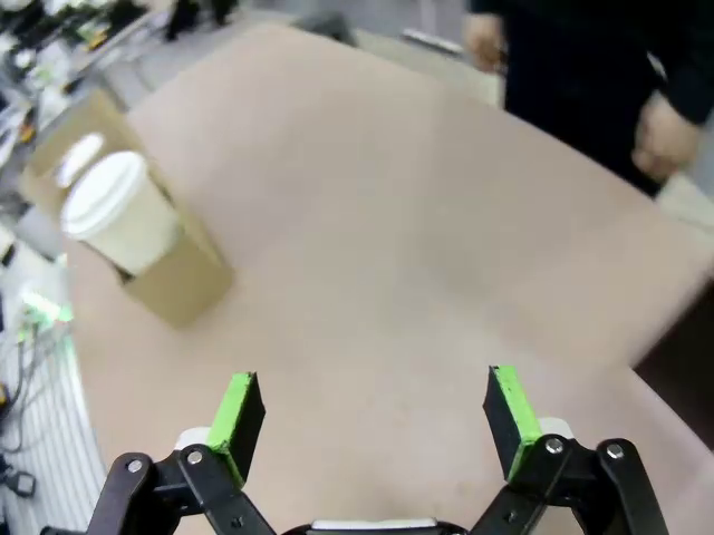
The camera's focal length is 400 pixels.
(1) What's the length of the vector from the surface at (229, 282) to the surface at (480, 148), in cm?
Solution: Approx. 30.6 centimetres
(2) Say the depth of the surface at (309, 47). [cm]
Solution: Approx. 67.2 centimetres
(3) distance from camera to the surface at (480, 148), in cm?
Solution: Approx. 41.8 centimetres
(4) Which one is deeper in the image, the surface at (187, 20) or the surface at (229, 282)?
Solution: The surface at (187, 20)
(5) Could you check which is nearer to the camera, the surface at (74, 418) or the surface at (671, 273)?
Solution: The surface at (671, 273)
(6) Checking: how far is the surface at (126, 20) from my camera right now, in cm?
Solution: Approx. 150.9 centimetres
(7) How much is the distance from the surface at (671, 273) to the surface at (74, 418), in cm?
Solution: Approx. 87.3 centimetres
